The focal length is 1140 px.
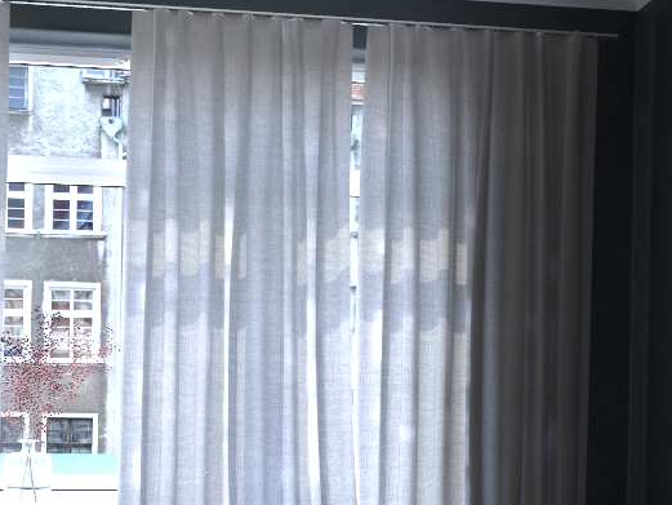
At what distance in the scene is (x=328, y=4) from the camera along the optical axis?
4701 millimetres

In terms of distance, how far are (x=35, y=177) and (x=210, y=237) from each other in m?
0.84

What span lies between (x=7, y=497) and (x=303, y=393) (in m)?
1.22

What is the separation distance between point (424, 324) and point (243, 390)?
0.74 m

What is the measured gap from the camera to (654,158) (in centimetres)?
455

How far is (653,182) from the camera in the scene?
4548 millimetres

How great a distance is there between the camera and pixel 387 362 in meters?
4.39

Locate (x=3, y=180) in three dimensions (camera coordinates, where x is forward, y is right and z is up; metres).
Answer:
(4.37, -1.24, 0.26)

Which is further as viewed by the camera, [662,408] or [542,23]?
[542,23]

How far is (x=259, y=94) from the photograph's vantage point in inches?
176

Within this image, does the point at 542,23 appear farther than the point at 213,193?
Yes

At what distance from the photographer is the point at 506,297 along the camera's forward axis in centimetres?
449

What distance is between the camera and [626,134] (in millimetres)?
4777

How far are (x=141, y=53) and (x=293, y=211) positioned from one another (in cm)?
82

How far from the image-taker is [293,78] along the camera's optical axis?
14.7 feet

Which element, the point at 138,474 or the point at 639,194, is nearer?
the point at 138,474

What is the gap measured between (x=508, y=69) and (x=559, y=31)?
0.25 meters

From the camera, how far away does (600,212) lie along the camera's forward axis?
474 centimetres

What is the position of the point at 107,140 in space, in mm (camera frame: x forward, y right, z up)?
(4791, -931, 455)

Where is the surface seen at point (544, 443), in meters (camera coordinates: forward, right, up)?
(4.41, 0.82, -0.75)

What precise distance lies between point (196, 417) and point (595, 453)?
165 centimetres
